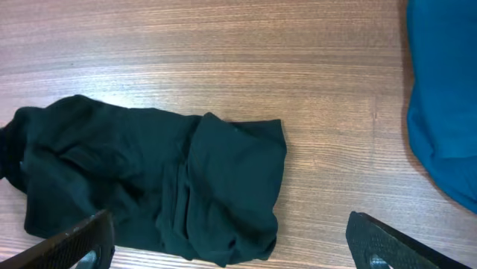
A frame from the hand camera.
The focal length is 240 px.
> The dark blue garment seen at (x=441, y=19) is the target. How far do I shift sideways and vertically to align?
263 mm to the right, 77 mm up
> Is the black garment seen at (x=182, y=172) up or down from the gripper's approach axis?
down
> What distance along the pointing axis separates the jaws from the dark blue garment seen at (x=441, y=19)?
273 mm
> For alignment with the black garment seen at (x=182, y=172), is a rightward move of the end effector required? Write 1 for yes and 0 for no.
0
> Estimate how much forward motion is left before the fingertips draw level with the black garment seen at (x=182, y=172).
204 mm
